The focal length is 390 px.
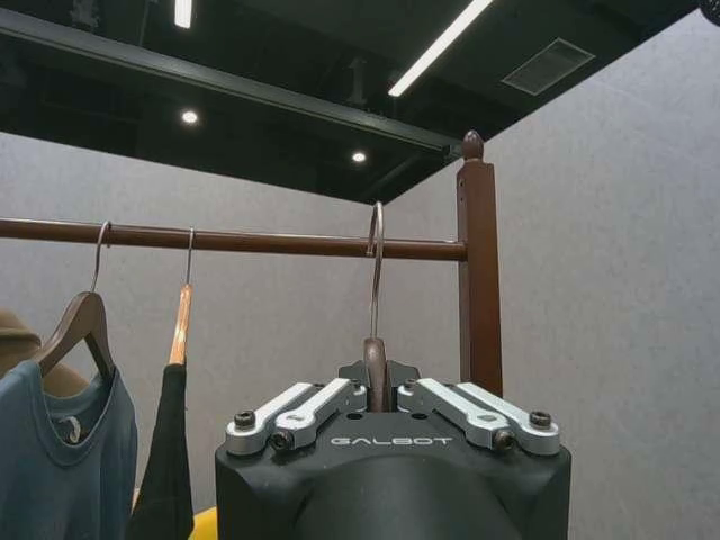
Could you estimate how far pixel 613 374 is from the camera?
2.549ft

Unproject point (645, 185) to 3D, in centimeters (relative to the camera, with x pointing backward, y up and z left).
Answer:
(-81.3, 14.7, -59.5)

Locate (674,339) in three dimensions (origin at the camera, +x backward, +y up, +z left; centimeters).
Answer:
(-72.9, -15.7, -58.8)

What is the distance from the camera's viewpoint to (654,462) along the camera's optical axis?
69.5 cm

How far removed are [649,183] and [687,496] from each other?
1.899 feet

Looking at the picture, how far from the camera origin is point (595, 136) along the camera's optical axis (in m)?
0.901

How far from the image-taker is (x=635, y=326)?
0.771m

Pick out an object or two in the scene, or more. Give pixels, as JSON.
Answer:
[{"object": "hook", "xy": [378, 250]}, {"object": "knob-topped post", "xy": [478, 271]}, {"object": "rod", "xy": [226, 239]}]

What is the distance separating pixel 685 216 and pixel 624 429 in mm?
427

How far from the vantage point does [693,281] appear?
72.9 cm

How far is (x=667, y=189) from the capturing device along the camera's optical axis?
0.786 meters

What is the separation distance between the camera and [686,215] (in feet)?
2.485

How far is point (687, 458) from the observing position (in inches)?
26.71
